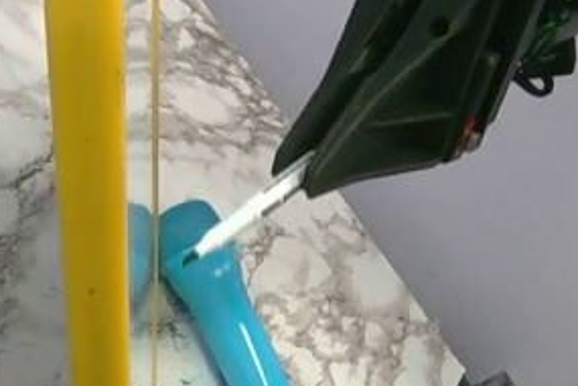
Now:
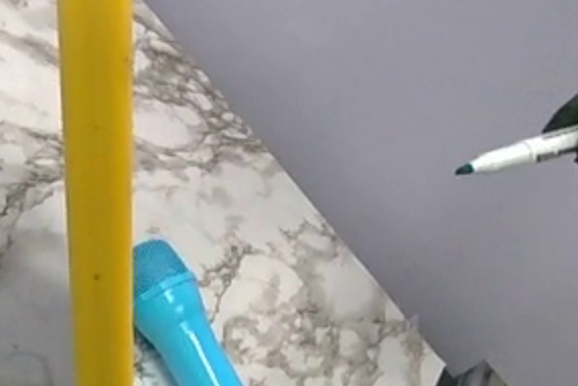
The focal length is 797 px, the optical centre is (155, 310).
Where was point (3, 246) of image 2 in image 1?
[45, 191]
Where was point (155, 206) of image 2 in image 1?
[193, 176]
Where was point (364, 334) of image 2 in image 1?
[388, 329]
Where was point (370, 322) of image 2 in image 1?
[394, 318]
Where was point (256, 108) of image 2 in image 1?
[291, 102]
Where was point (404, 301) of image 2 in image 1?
[428, 304]
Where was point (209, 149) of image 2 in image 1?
[247, 131]
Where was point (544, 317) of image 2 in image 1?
[568, 331]
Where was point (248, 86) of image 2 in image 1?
[287, 78]
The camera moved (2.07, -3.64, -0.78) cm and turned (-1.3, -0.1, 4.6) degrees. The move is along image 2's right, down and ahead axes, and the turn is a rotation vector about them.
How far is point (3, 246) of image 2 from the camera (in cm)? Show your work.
Match in image 1: (45, 191)
Lens distortion: small
Without the rotation = (45, 191) rotated by (1.3, 0.1, -4.6) degrees = (36, 182)
Disparity in y = 182 - 246 = -64 px
Pixels from centre = 182 - 310 = -128 px
Depth = (focal length * move down - pixels from centre * move ahead) / disparity = (797 * (-3.64) - (-128) * (-0.78)) / (-64) = (-2901.08 - 99.84) / (-64) = -3000.92 / (-64) = 46.9 cm
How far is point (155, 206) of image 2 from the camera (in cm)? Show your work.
Match in image 1: (193, 176)
Lens distortion: small
Without the rotation = (193, 176) rotated by (1.3, 0.1, -4.6) degrees = (183, 155)
Disparity in y = 155 - 206 = -51 px
Pixels from centre = 155 - 310 = -155 px
Depth = (focal length * move down - pixels from centre * move ahead) / disparity = (797 * (-3.64) - (-155) * (-0.78)) / (-51) = (-2901.08 - 120.9) / (-51) = -3021.98 / (-51) = 59.3 cm
